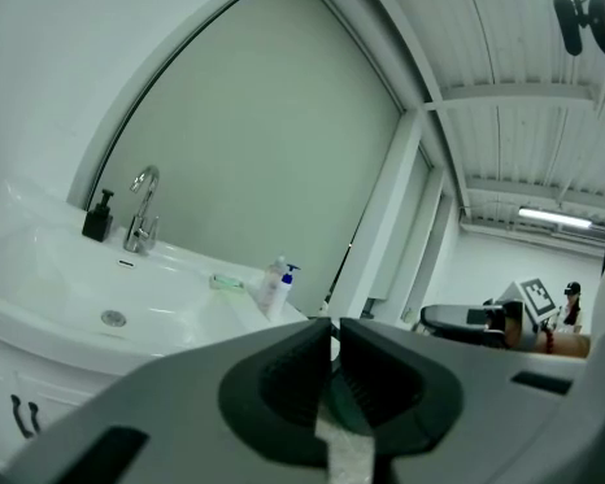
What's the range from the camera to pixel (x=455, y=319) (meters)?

Pixel (x=455, y=319) sits about 0.186 meters away.

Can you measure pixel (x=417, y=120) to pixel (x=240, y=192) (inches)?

~63.8 inches

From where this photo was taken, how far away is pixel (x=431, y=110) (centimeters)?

Roughly 146.1 centimeters.

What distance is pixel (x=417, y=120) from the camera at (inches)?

About 53.7 inches.

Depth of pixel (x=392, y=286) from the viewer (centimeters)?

Around 199.3 centimeters.

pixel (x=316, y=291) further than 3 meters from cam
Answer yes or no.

no

